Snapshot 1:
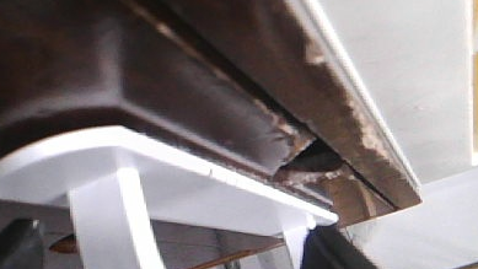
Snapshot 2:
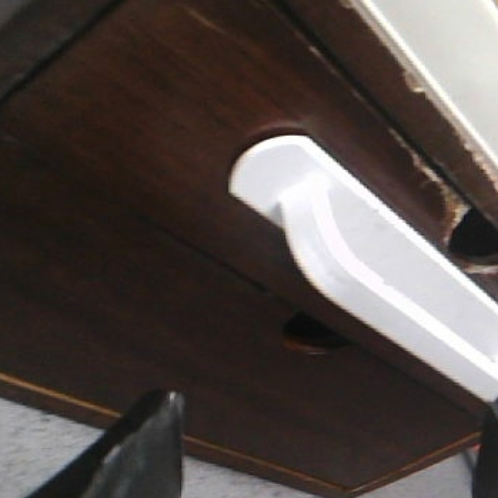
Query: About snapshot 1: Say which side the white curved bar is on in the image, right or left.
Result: left
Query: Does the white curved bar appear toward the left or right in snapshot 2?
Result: right
